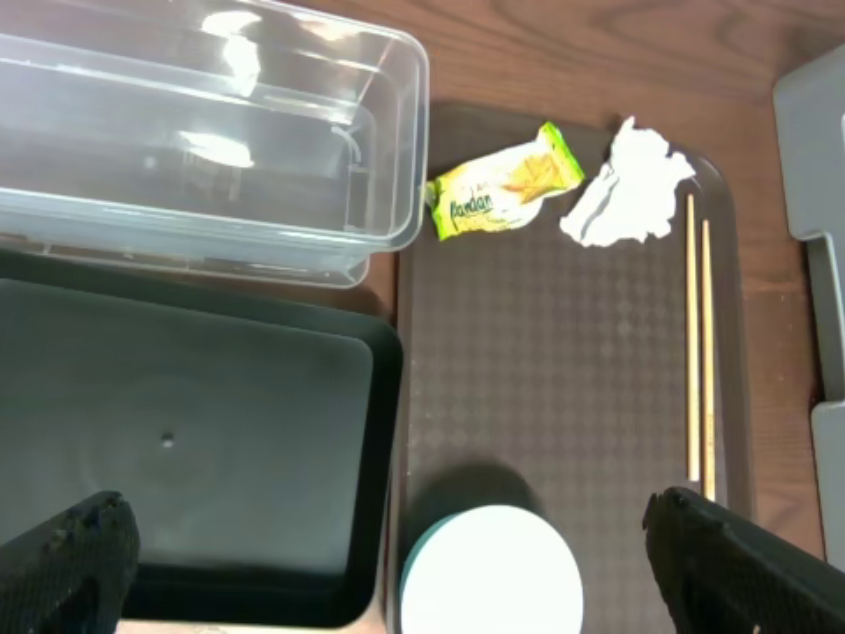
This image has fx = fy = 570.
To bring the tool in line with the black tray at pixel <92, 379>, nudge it left.
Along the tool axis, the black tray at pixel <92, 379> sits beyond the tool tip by 224 mm.
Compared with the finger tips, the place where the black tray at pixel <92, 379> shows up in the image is higher.
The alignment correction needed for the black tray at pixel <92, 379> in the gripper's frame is 181 mm to the left and 115 mm down.
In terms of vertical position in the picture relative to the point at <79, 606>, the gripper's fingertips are further up.
